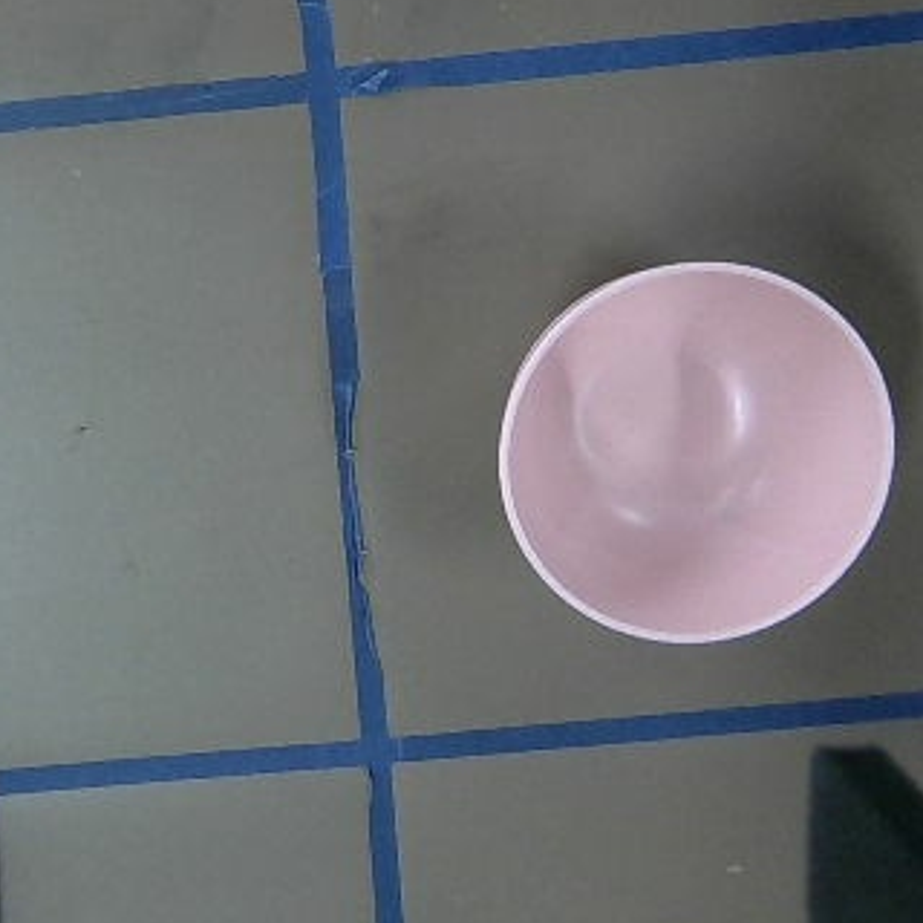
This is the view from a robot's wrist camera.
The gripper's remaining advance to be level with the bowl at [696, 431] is 11.8 inches.
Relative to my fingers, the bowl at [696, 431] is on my right.
